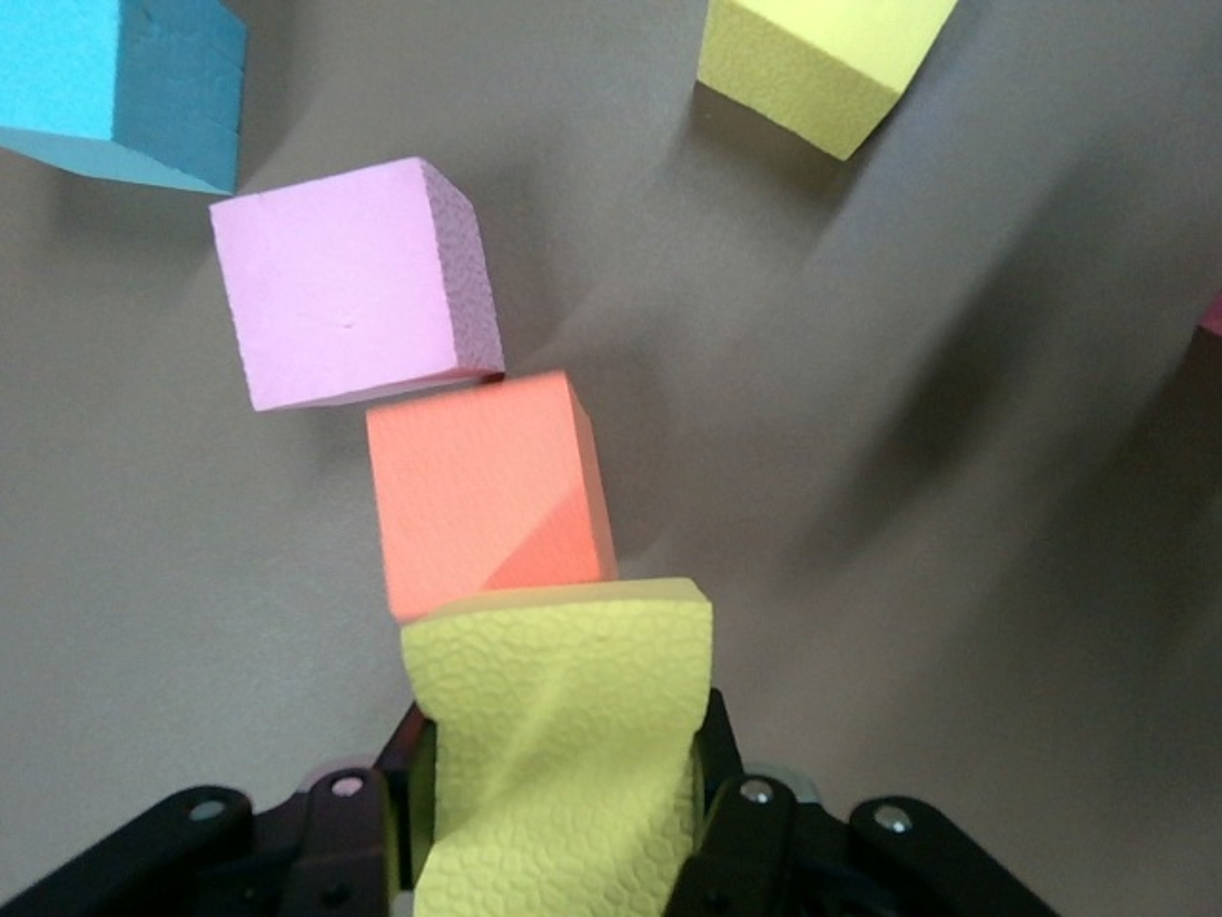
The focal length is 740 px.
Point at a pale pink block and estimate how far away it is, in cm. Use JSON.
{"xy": [354, 272], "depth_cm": 20.7}
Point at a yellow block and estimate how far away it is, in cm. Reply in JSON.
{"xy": [821, 67], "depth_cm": 20.4}
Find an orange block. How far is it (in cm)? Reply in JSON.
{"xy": [485, 472], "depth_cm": 20.9}
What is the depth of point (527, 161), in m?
0.261
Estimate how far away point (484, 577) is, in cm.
21.1
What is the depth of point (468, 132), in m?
0.260
